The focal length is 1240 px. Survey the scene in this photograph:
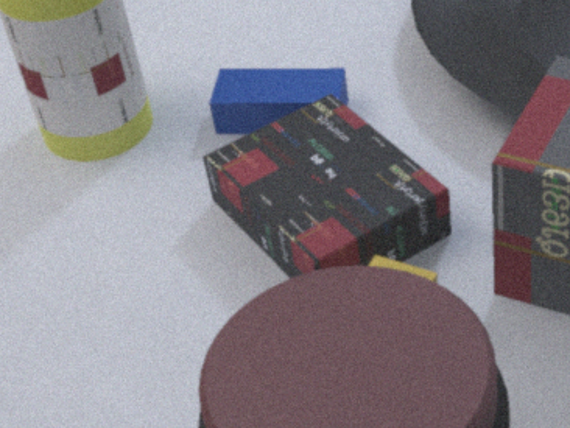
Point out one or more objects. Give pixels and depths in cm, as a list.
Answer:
- block (268,95): 59.0 cm
- box (327,192): 52.1 cm

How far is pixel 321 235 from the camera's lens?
0.50 meters

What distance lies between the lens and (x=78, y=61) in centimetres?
56.3

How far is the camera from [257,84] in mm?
598

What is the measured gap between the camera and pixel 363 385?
32.7 centimetres

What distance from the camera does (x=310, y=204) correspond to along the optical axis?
1.695ft

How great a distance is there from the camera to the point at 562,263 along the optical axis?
1.543 ft
